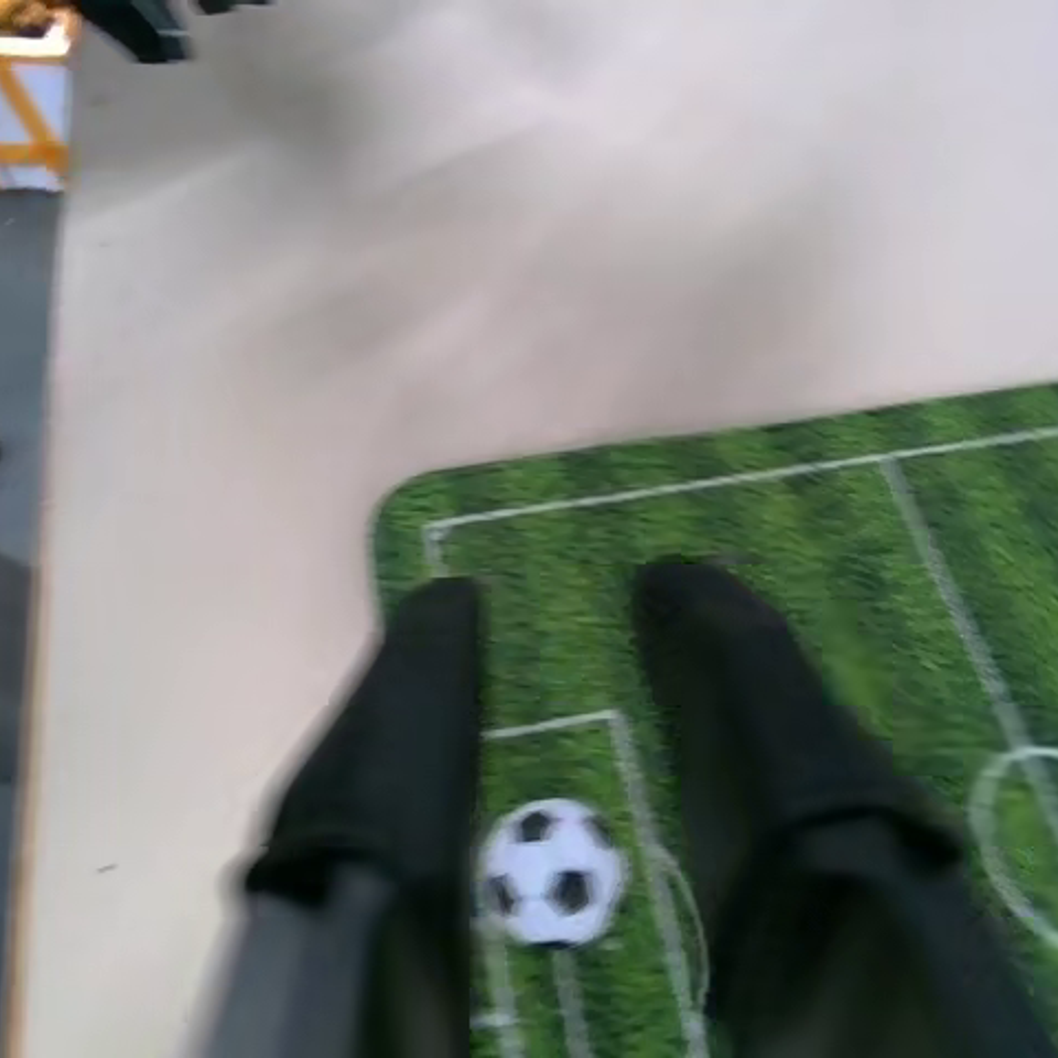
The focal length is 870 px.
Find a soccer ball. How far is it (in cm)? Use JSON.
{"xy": [552, 865], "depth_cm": 15.4}
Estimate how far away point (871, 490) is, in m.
0.193
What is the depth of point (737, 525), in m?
0.187
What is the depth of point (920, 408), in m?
0.205
